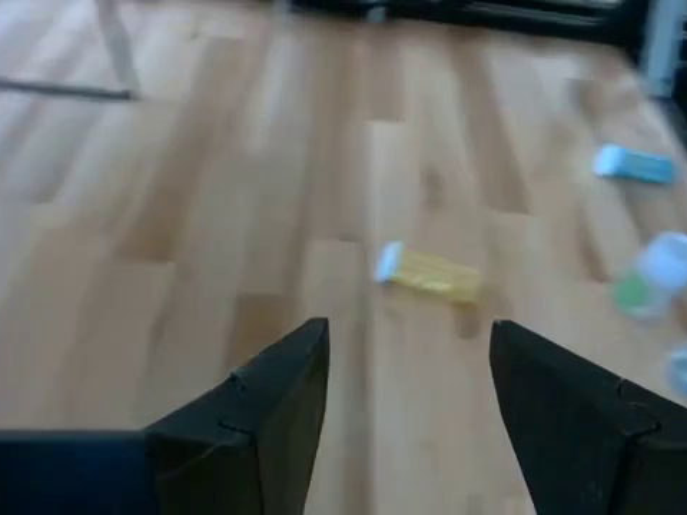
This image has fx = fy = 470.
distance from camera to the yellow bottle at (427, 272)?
Looks like 32.2 cm.
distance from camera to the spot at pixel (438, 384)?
Looks like 27.4 cm.
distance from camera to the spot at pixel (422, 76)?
Looks like 47.4 cm.
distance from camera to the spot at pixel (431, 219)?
Looks like 35.4 cm.
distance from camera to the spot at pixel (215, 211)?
Looks like 34.2 cm.
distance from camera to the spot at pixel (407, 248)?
Looks like 33.5 cm.
